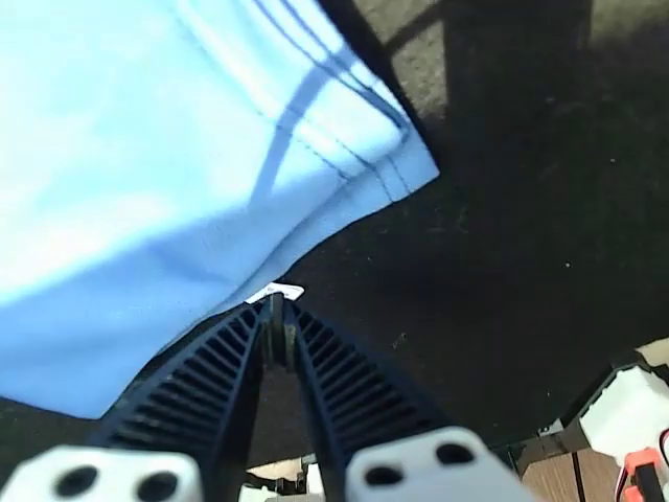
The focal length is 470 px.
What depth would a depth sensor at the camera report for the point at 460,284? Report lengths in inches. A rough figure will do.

about 7 inches

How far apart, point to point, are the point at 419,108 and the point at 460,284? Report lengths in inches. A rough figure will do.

about 3 inches

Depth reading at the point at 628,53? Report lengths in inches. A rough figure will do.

about 5 inches

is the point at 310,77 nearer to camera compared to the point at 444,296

yes

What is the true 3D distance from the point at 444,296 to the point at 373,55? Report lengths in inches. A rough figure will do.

about 4 inches

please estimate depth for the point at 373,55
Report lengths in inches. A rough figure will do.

about 5 inches

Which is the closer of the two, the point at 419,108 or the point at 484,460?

the point at 484,460

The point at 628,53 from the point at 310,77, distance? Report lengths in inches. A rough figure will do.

about 3 inches

